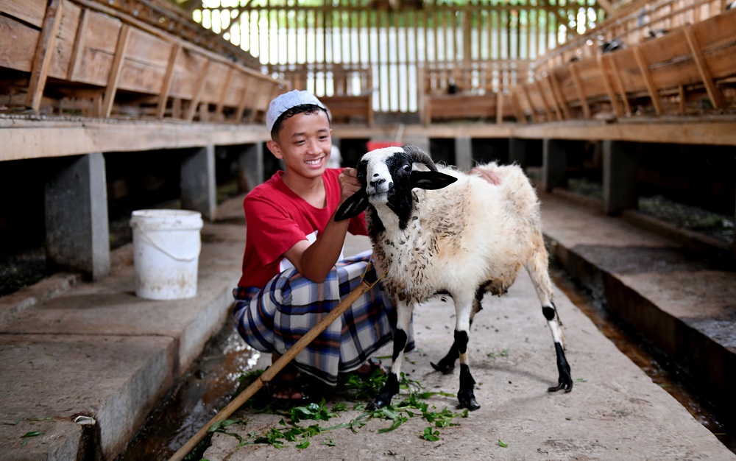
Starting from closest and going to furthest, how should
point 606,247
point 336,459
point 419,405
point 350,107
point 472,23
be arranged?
point 336,459, point 419,405, point 606,247, point 350,107, point 472,23

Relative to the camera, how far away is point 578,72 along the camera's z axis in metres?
8.73

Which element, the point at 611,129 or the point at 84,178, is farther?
the point at 611,129

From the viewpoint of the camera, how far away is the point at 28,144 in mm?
3787

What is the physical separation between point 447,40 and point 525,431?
1700cm

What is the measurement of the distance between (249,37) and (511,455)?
17.4 metres

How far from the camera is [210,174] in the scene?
836 centimetres

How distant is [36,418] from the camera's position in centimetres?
251

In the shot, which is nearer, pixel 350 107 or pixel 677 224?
pixel 677 224

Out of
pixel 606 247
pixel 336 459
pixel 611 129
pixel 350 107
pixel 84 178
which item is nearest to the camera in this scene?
pixel 336 459

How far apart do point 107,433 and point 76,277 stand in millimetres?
2372

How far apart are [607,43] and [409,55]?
11154mm

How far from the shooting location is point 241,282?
316 centimetres

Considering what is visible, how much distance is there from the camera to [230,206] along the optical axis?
986 centimetres

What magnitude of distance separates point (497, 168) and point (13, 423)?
91.9 inches

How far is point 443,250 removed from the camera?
2768 millimetres

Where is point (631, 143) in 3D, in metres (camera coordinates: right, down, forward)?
(3.25, -1.06, 8.23)

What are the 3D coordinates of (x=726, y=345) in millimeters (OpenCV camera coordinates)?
(1815, 579, 3385)

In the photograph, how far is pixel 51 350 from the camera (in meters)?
3.30

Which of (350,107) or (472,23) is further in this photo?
(472,23)

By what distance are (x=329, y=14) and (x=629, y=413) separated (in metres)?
17.2

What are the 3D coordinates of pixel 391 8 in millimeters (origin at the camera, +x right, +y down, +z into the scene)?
(634, -6068, 18297)

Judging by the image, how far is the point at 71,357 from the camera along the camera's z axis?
3219 millimetres
